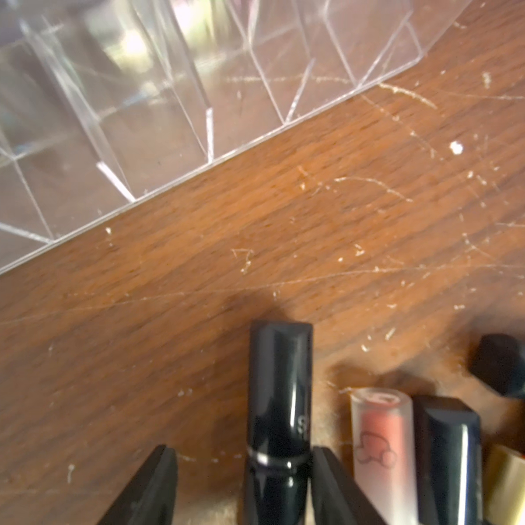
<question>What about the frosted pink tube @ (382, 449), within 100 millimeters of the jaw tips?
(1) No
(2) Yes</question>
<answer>(2)</answer>
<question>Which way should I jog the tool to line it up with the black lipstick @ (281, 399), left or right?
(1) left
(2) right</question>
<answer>(2)</answer>
